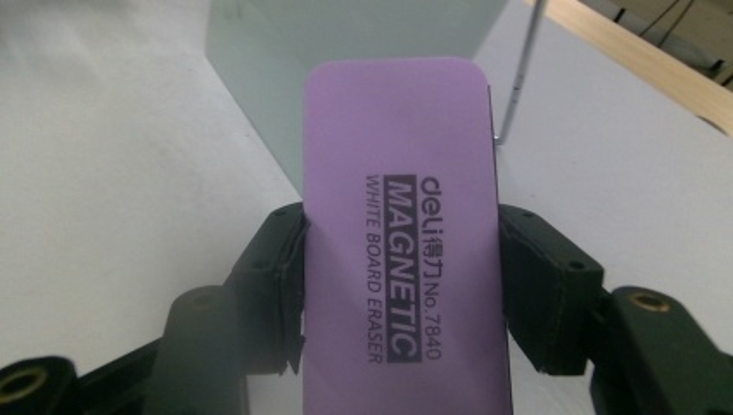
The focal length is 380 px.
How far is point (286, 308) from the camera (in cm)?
7.1
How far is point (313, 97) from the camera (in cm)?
8.4
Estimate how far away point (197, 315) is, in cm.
6.2
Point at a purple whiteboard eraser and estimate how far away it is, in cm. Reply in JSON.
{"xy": [405, 350], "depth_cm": 8.0}
